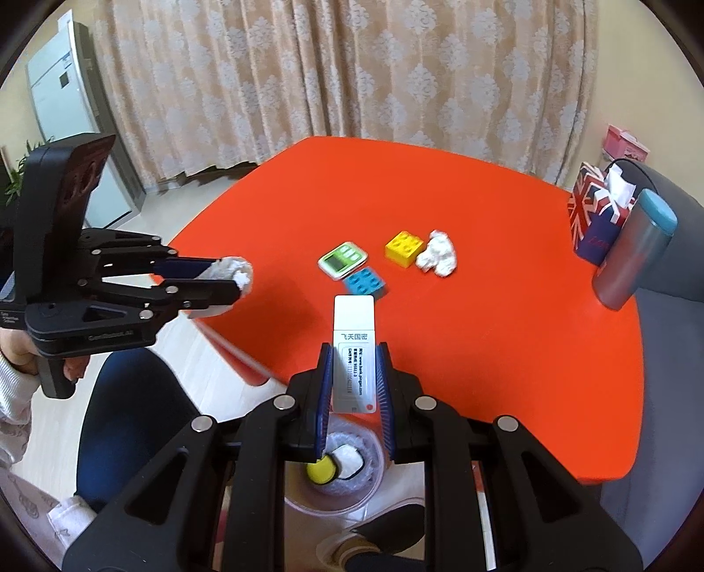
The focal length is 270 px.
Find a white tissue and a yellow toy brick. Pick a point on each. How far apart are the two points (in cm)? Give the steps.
White tissue: at (438, 257), depth ≈ 28.5 cm
Yellow toy brick: at (404, 247), depth ≈ 30.3 cm
Difference across the image ≈ 3.7 cm
Depth difference = 30.3 − 28.5 = 1.8 cm
Total distance = √(difference across the image² + depth difference²) = √(3.7² + 1.8²) = 4.1 cm
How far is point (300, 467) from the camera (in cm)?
50.0
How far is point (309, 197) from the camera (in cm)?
42.4
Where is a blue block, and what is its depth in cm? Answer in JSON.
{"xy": [363, 283], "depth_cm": 27.7}
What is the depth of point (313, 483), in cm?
48.4
